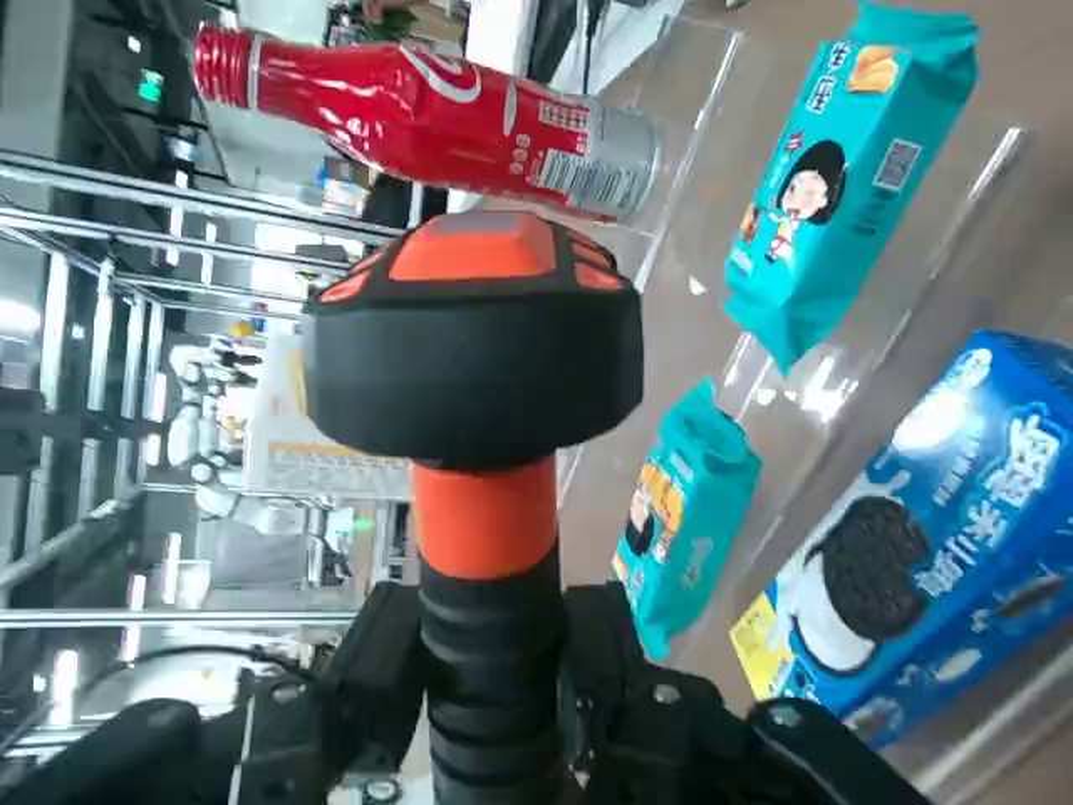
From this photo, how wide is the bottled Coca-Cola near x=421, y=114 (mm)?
50 millimetres
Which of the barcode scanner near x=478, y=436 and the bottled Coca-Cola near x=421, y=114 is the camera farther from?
the bottled Coca-Cola
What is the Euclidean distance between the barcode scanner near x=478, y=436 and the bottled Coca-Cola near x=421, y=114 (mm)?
205 millimetres
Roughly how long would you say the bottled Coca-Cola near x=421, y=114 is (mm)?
185 millimetres
